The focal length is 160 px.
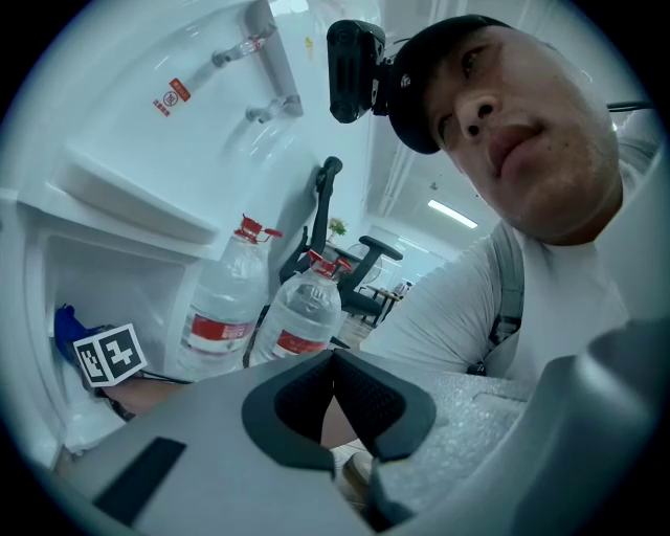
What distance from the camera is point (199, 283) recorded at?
0.964ft

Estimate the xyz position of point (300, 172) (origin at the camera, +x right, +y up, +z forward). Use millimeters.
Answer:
(-186, 538, 804)

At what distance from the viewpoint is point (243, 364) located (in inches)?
18.92

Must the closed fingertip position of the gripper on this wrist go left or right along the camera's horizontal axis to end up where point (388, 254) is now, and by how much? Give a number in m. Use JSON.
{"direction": "right", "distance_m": 0.262}

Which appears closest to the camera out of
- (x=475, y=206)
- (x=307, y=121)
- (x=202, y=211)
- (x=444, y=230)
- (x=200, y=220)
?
(x=200, y=220)

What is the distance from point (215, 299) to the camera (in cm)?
32.1

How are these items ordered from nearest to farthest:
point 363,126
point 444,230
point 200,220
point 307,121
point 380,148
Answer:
point 200,220 < point 307,121 < point 363,126 < point 380,148 < point 444,230

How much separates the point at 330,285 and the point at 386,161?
10.217 feet

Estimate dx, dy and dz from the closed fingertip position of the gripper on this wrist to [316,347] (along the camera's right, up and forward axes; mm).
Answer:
(-69, -228, 413)

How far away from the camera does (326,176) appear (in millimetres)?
802

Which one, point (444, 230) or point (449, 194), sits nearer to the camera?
point (449, 194)

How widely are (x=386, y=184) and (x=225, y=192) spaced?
11.280ft

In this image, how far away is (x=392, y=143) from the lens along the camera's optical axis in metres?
2.227

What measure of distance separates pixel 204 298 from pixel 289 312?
0.825ft

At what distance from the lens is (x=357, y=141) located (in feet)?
4.459

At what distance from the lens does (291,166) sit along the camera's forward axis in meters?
0.711

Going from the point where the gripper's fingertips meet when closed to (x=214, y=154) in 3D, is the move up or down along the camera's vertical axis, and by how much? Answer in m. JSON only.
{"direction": "up", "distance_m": 0.220}

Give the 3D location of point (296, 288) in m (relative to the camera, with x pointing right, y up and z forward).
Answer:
(-0.121, -0.068, 0.504)

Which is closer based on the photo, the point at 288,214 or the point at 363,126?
the point at 288,214

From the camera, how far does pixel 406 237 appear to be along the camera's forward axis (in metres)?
4.159

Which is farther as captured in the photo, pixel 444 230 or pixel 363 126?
pixel 444 230

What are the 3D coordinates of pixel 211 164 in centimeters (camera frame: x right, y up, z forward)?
(-18.1, 15.3, 17.5)

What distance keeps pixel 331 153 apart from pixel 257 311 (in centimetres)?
114.8

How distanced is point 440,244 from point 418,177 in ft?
7.081

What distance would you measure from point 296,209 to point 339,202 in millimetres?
882

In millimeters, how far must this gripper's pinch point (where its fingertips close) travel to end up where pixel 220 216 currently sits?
269

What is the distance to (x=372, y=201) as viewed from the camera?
12.154ft
